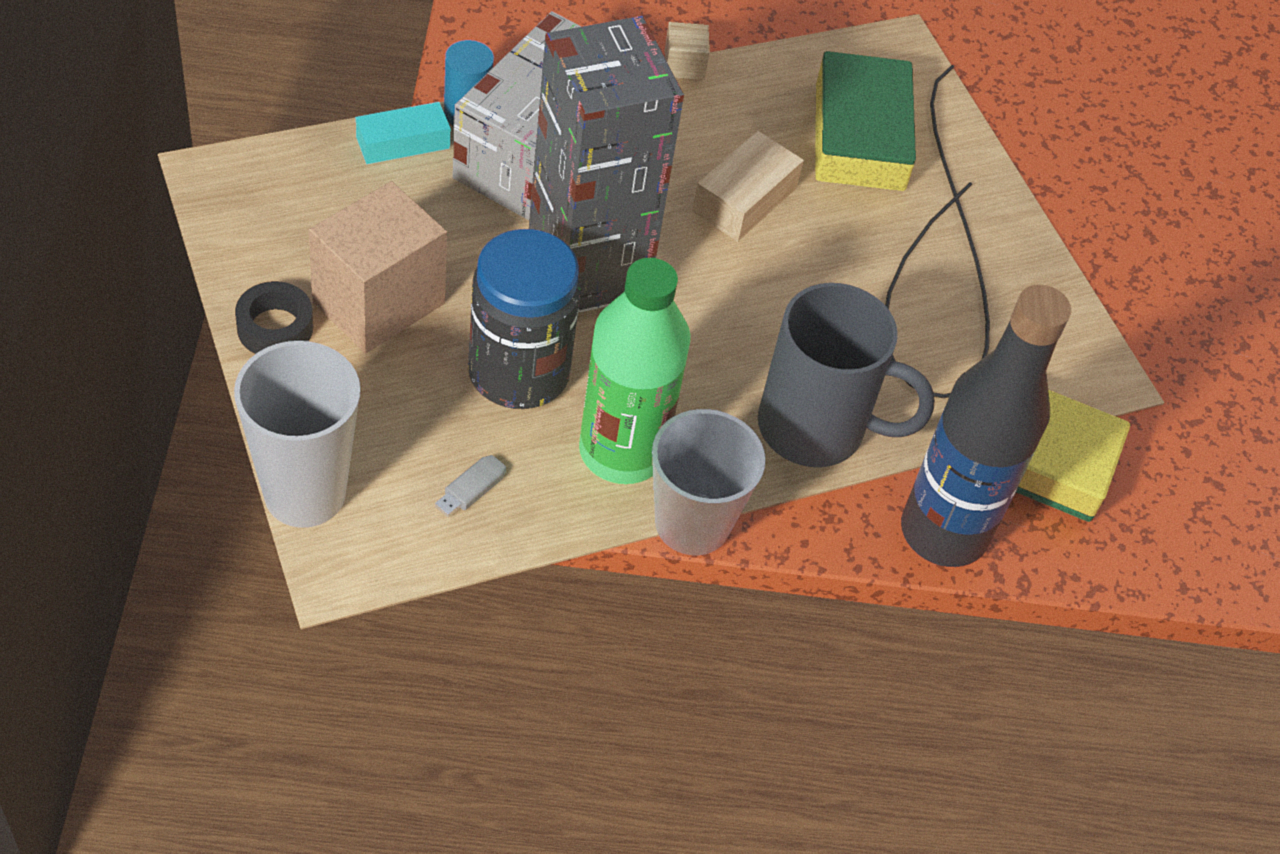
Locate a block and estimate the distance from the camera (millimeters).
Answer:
(402, 133), 1345 millimeters

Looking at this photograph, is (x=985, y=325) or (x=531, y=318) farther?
(x=985, y=325)

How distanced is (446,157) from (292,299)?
183 mm

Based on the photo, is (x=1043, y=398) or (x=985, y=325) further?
(x=985, y=325)

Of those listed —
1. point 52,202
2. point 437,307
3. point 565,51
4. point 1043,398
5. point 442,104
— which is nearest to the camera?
point 1043,398

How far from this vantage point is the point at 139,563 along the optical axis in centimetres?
196.9

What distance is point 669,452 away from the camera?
1.170m

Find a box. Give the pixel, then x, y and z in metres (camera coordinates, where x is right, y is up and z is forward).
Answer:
(604,149), at (-0.022, 0.173, 1.163)

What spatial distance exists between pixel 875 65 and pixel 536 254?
385 mm

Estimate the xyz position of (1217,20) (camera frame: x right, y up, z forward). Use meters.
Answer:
(0.478, 0.337, 1.548)

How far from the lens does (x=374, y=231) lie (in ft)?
3.989

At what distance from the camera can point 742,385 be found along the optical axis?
127.1 cm

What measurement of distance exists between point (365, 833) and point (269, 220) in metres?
0.744

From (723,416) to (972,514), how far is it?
0.165 m

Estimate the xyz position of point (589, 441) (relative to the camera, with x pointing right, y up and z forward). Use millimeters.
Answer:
(-32, -9, 1197)

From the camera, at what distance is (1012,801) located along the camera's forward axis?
1915 mm

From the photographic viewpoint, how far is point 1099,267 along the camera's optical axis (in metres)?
1.372

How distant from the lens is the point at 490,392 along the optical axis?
1.226 meters

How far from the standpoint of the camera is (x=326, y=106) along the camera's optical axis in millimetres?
2380
